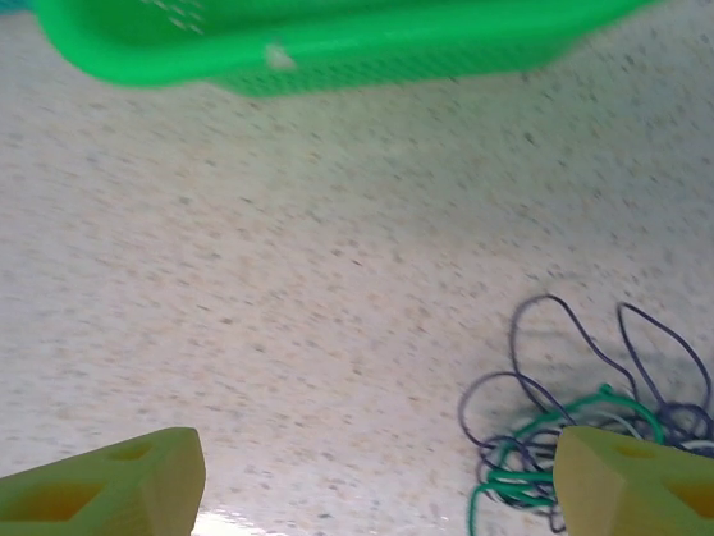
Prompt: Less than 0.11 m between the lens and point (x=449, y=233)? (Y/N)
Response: N.

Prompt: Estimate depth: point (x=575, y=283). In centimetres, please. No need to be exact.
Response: 23 cm.

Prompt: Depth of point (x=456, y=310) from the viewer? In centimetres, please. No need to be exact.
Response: Roughly 24 cm.

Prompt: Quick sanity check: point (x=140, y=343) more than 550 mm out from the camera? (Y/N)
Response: N.

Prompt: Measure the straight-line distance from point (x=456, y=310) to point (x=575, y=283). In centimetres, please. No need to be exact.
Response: The distance is about 6 cm.

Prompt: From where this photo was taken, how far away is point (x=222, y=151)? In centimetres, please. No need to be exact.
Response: 28 cm, roughly.

